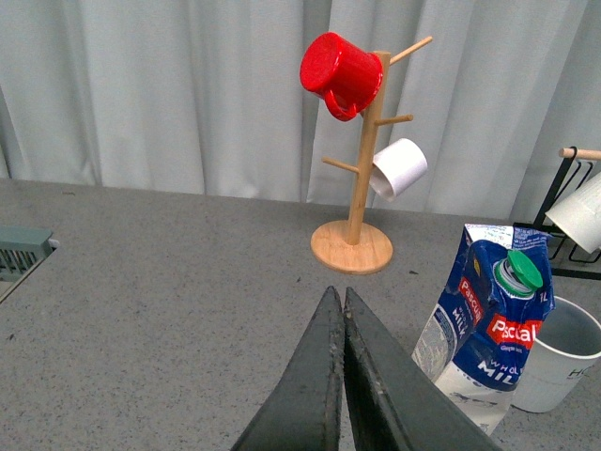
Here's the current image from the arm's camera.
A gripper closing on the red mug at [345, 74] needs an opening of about 9.2 cm.
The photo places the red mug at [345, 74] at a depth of 39.7 cm.
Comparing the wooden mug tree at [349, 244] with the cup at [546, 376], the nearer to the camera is the cup.
